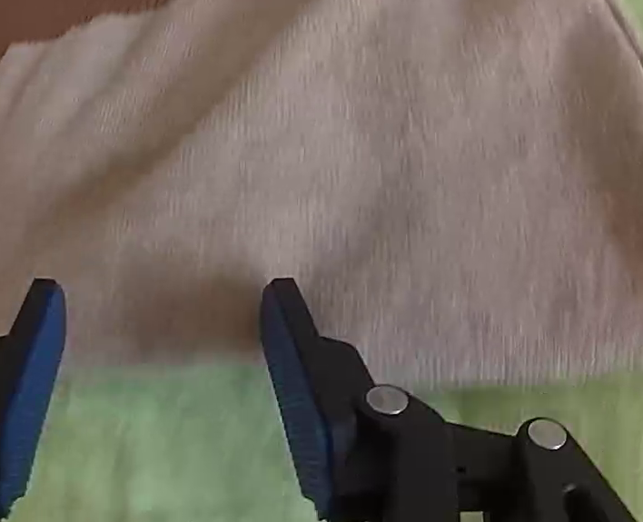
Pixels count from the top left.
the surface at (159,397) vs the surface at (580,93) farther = surface at (159,397)
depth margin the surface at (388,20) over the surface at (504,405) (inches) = 1.0
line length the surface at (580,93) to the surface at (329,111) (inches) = 2.9
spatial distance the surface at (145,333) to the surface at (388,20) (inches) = 4.6
